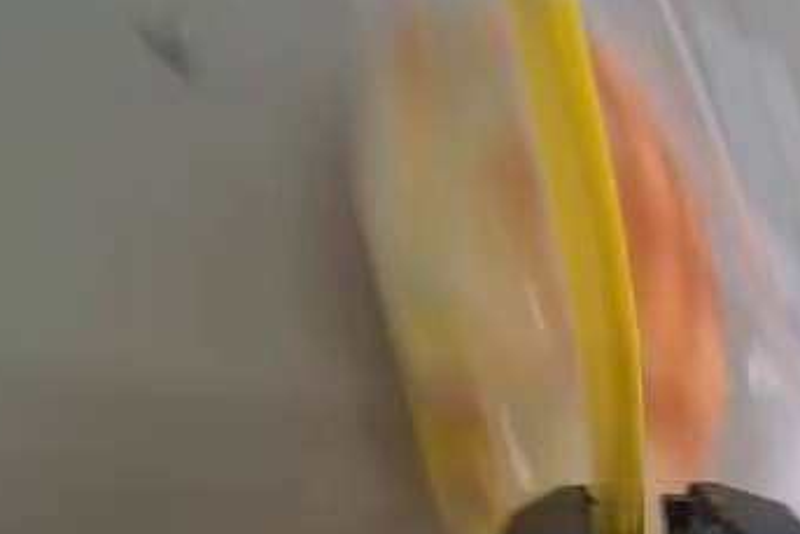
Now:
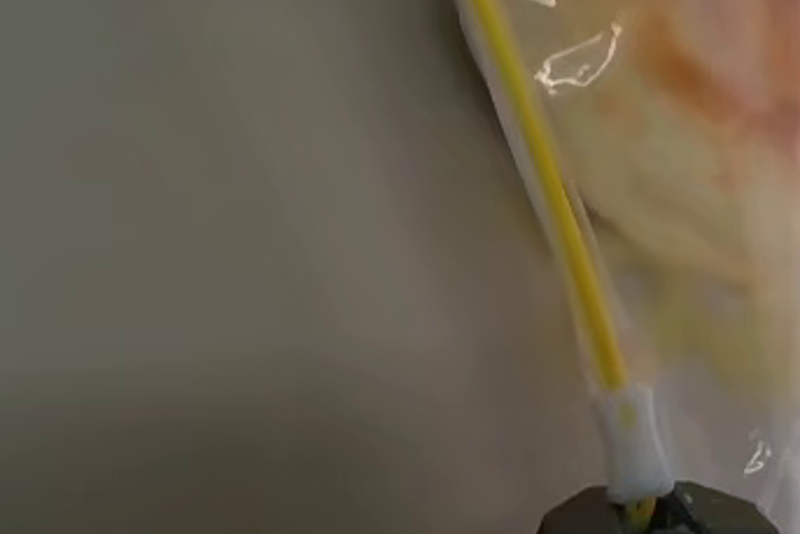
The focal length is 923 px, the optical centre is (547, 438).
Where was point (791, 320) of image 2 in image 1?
out of view
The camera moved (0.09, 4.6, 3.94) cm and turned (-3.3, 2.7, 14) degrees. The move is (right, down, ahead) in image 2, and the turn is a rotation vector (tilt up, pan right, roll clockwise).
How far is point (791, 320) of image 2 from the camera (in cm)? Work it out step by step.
In image 1: out of view, so can't triangulate
Depth ≈ 13.2 cm
